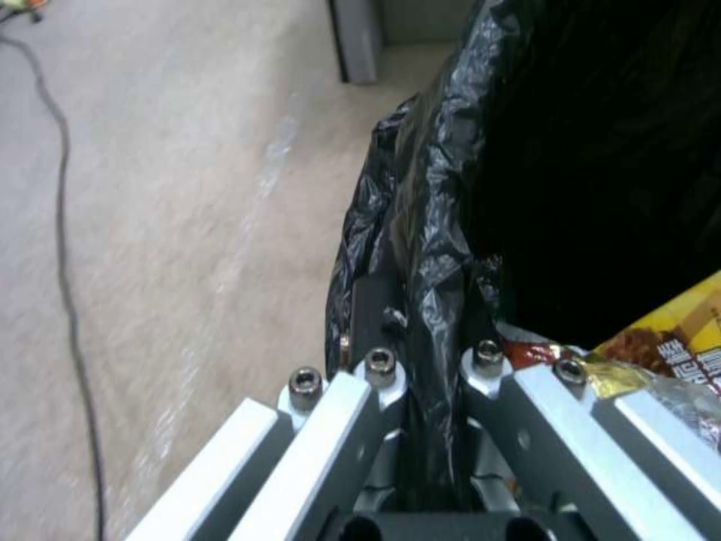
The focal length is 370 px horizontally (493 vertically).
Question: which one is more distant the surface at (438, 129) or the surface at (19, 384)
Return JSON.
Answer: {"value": "surface at (19, 384)"}

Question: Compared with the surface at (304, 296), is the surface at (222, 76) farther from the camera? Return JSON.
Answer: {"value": true}

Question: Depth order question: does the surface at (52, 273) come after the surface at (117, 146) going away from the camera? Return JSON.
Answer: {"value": false}

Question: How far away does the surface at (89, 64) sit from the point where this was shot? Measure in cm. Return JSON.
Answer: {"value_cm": 90.0}

